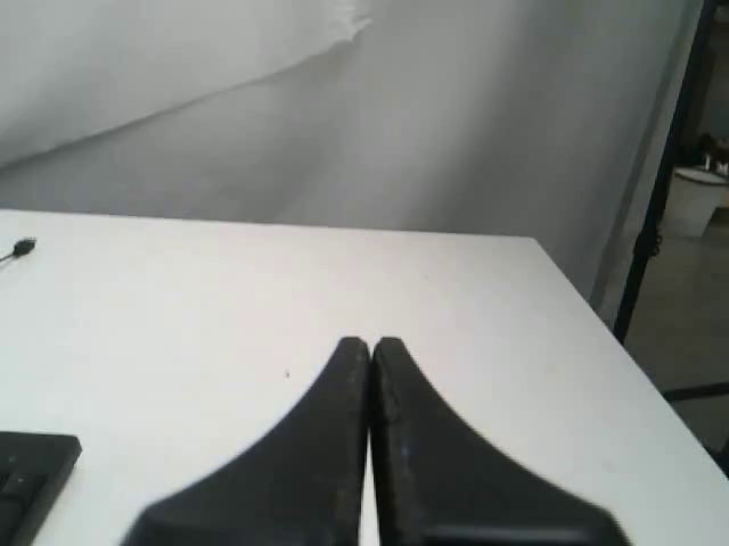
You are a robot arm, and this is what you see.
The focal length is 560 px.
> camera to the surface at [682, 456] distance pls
approximately 15.3 inches
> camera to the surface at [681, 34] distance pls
approximately 34.0 inches
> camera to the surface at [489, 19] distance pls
approximately 30.9 inches
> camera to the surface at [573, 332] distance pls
approximately 20.7 inches
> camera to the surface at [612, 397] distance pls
approximately 17.4 inches
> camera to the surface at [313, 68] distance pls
approximately 30.8 inches
